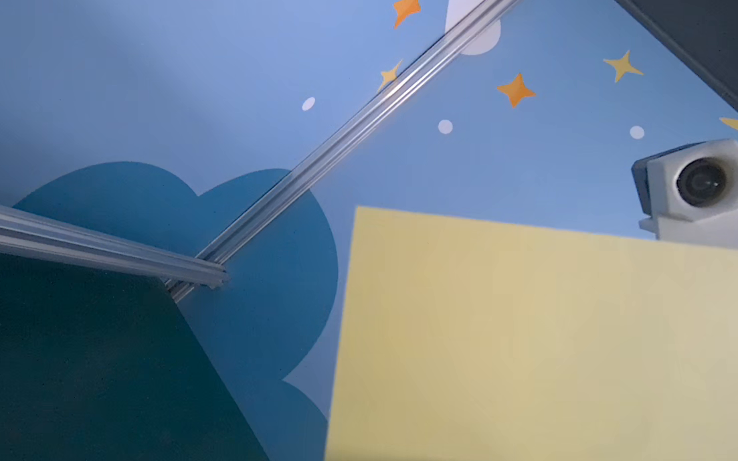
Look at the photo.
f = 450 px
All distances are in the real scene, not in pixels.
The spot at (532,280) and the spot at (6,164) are 47.1 cm apart.
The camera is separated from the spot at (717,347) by 11.1 cm.
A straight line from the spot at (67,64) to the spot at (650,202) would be 43.8 cm long.
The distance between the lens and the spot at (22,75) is 33.8 cm.
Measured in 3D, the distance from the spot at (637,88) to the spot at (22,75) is 86.5 cm.
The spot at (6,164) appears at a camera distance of 38.1 cm.
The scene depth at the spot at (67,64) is 35.8 cm.
